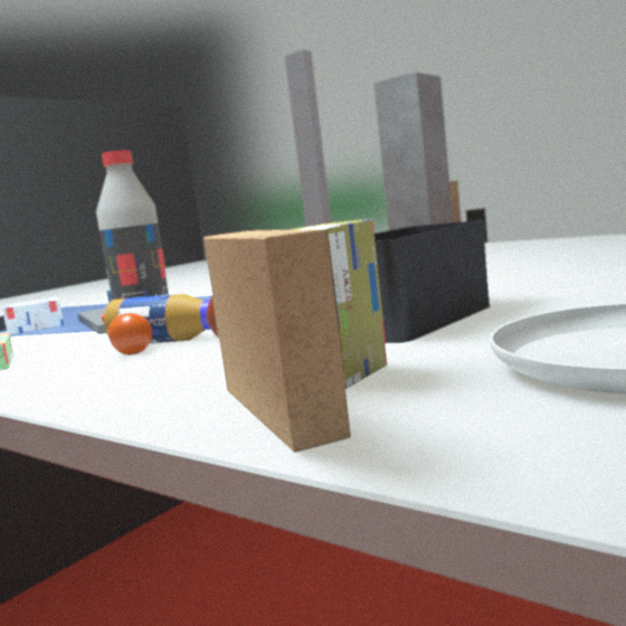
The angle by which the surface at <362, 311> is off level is 90°.
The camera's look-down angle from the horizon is 9°.
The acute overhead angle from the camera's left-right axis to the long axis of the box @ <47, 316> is 24°.
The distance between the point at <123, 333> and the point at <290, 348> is 31.8 centimetres.
